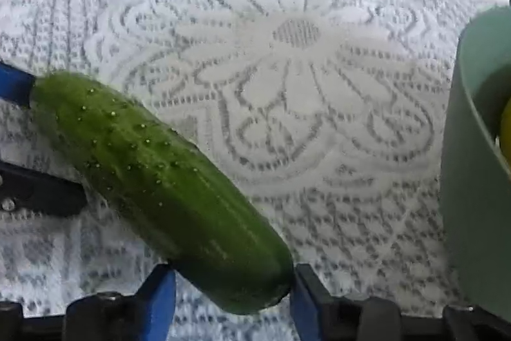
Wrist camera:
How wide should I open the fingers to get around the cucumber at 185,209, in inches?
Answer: about 1.2 inches
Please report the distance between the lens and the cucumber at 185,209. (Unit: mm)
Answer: about 135 millimeters
